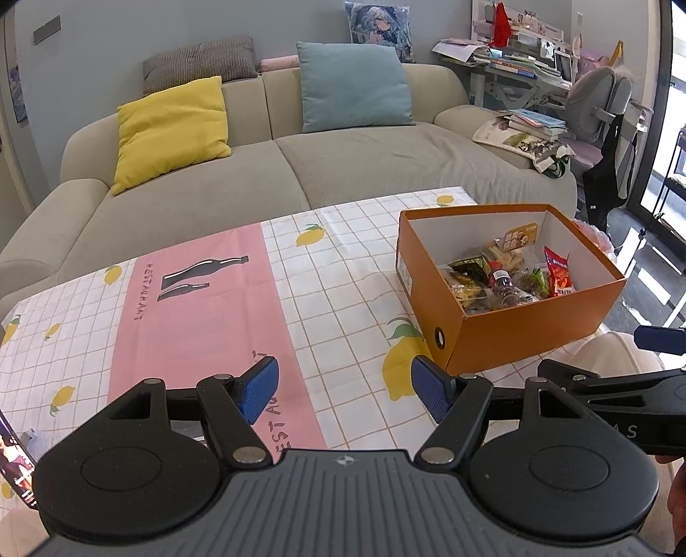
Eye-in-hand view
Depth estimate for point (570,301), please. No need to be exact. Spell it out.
Thirty-one centimetres

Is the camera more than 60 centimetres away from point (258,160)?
Yes

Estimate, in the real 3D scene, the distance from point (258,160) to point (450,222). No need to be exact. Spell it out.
Sixty-nine centimetres

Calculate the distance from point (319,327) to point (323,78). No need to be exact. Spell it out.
One hundred three centimetres

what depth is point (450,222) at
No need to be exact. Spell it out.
Forty-six centimetres

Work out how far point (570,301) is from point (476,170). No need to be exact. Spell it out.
Sixty-five centimetres

